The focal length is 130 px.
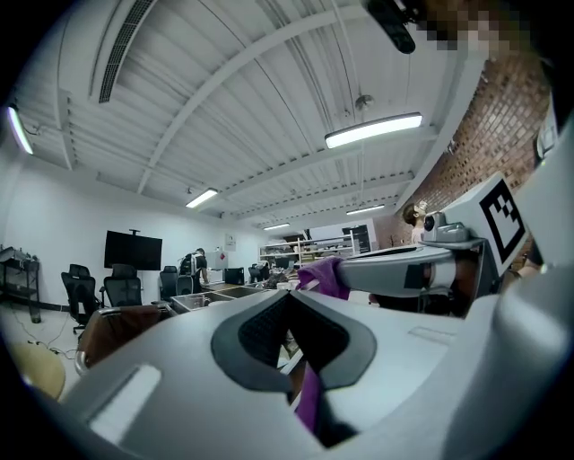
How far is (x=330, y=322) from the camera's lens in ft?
0.21

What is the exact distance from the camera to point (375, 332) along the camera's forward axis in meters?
0.05

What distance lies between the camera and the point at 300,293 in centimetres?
10.0

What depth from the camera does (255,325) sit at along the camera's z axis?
0.222 ft

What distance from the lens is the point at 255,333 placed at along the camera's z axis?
6.6 cm

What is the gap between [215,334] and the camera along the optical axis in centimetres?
4.8

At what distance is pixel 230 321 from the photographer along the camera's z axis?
0.200 ft

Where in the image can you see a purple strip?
(308,404)

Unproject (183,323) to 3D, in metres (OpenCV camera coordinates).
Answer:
(-0.056, 0.056, 0.051)

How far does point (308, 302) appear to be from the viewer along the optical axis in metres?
0.09

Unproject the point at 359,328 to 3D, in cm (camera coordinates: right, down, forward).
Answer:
(3.6, 5.6, 5.3)

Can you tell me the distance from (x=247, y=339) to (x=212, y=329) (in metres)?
0.02
